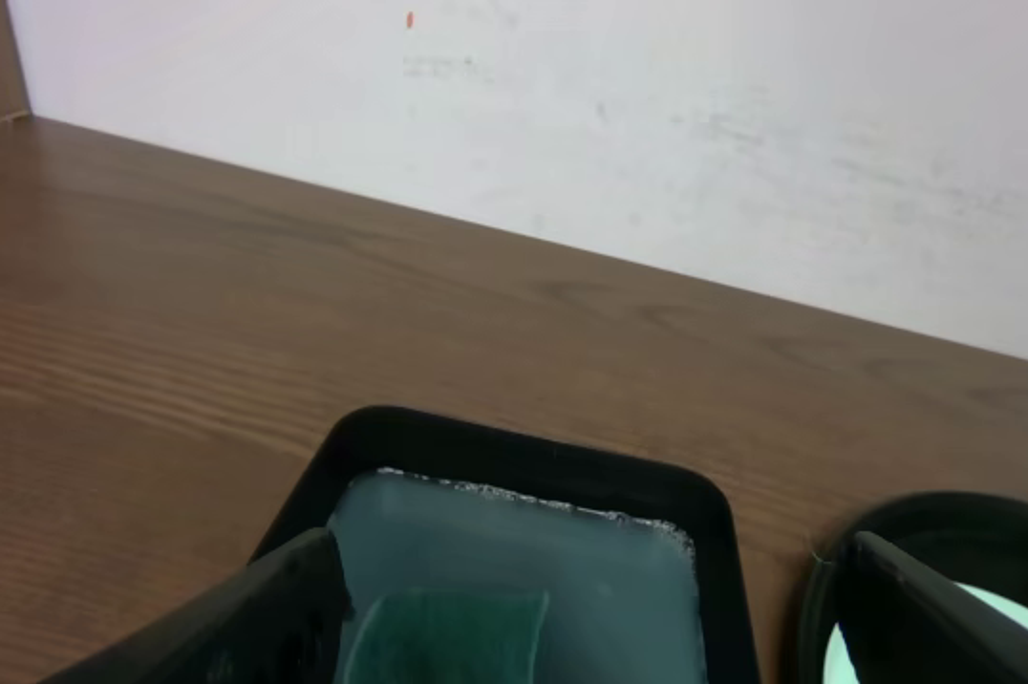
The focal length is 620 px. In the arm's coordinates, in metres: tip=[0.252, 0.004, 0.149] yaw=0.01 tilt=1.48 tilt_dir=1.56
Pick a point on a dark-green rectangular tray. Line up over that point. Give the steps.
Dark-green rectangular tray: at (532, 480)
Spot straight below the gripper: below the image
Offset right in the image ~ 0.006 m
Offset up in the image ~ 0.168 m
Image right, in the arm's axes = (cos(yaw), sin(yaw)) = (cos(0.01), sin(0.01)) = (1.000, 0.010)
Image up, in the arm's axes = (-sin(yaw), cos(yaw)) = (-0.010, 1.000)
Move = offset right * image right + offset up * image up = 0.006 * (1.000, 0.010) + 0.168 * (-0.010, 1.000) = (0.004, 0.168) m
Target = tip + move = (0.252, 0.004) + (0.004, 0.168) = (0.256, 0.172) m
Length of the move = sqrt(0.004**2 + 0.168**2) = 0.168 m
Lined up to begin with (within 0.02 m)? 0.168 >= 0.02, so no
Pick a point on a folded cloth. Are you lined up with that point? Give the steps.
Folded cloth: at (444, 641)
Spot straight below the gripper: below the image
Offset right in the image ~ -0.020 m
Offset up in the image ~ 0.070 m
Image right, in the arm's axes = (cos(yaw), sin(yaw)) = (cos(0.01), sin(0.01)) = (1.000, 0.010)
Image up, in the arm's axes = (-sin(yaw), cos(yaw)) = (-0.010, 1.000)
Move = offset right * image right + offset up * image up = -0.020 * (1.000, 0.010) + 0.070 * (-0.010, 1.000) = (-0.021, 0.070) m
Target = tip + move = (0.252, 0.004) + (-0.021, 0.070) = (0.231, 0.074) m
Length of the move = sqrt((-0.021)**2 + 0.070**2) = 0.073 m
Lined up (within 0.02 m)? 0.073 >= 0.02, so no
